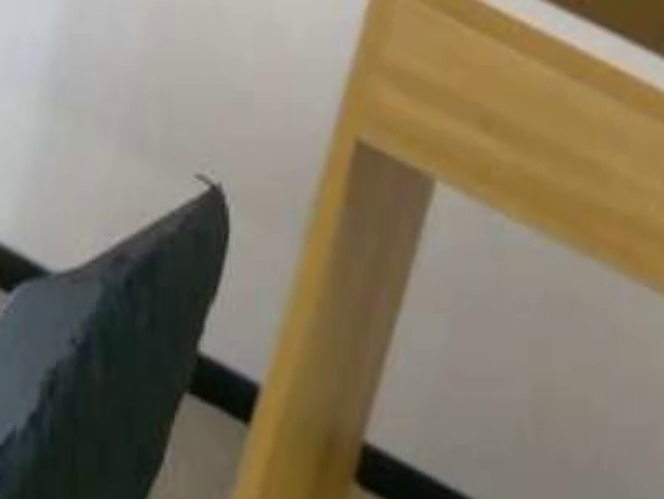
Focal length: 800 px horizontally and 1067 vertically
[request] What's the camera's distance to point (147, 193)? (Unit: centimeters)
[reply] 128.8cm
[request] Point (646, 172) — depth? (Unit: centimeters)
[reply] 46.2cm
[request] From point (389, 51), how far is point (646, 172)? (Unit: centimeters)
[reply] 17.1cm
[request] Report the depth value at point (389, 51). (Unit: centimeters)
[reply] 50.6cm
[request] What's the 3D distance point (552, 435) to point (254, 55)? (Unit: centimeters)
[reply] 61.4cm
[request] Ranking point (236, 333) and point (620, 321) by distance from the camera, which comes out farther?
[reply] Point (236, 333)
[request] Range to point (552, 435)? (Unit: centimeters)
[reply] 111.9cm
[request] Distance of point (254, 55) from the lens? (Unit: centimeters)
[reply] 123.3cm
